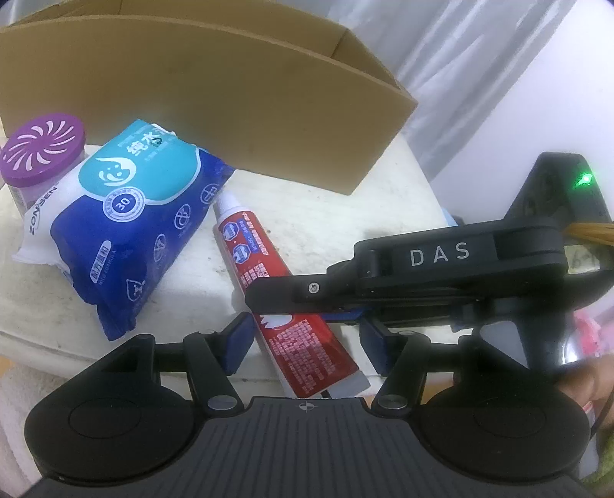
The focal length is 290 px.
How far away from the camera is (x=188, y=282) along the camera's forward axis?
165mm

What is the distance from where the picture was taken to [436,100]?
585 mm

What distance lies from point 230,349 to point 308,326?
4.5 cm

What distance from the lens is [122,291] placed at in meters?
0.11

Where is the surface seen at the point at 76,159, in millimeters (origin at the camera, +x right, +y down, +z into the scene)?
(-141, -60, 125)

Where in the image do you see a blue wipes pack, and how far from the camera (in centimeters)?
(127, 230), 10.7 centimeters

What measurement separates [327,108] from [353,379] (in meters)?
0.18

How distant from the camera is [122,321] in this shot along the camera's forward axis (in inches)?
4.60

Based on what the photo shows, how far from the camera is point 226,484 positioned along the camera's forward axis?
0.04m

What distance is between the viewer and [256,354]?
15.9 centimetres

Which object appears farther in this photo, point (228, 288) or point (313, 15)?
point (313, 15)

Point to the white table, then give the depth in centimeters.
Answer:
(345, 207), 26.4 centimeters

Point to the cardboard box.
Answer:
(192, 96)

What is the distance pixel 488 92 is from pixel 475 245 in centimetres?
77.7

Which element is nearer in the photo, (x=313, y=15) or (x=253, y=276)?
(x=253, y=276)

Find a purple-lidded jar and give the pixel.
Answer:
[42, 149]

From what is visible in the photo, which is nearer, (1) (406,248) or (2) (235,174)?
(1) (406,248)

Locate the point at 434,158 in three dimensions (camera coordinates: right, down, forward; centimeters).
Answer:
(38.4, -30.2, 78.0)

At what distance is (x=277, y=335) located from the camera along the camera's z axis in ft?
0.46

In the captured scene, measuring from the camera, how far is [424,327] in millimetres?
221

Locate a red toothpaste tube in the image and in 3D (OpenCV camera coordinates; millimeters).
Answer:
(250, 245), at (-35, -7, 171)

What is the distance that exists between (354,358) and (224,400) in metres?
0.14
